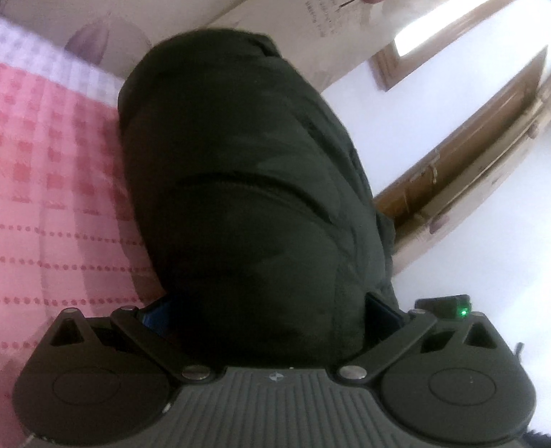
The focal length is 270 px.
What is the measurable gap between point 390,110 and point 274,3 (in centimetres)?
42.7

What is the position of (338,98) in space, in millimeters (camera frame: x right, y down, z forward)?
(120, -240, 467)

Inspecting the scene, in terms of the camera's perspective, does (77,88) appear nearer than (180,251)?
No

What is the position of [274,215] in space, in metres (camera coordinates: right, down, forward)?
(0.000, -0.004, 0.116)

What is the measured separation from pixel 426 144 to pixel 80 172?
92.5cm

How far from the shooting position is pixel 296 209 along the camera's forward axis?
12.0 centimetres

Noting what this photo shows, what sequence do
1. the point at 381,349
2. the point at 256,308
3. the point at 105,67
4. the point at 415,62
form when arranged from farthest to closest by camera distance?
the point at 415,62, the point at 105,67, the point at 256,308, the point at 381,349

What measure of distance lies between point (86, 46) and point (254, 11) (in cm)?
19.9

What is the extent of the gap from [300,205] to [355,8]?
33.1 cm

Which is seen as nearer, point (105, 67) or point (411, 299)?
point (105, 67)

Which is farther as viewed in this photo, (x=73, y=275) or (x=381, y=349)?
(x=73, y=275)

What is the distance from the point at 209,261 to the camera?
0.115m

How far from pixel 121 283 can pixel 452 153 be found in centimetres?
118.0

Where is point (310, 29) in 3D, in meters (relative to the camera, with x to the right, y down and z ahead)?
(0.045, -0.253, 0.282)

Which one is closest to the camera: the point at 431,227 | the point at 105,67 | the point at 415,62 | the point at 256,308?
the point at 256,308

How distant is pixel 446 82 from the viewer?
54.7 centimetres

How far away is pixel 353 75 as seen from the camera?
1.404ft

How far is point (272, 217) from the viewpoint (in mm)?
116

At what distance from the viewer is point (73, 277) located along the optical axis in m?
0.109

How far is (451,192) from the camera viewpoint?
1102 millimetres

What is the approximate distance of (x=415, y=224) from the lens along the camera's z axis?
1.188 meters

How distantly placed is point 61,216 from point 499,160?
5.152ft

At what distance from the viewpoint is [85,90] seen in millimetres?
198
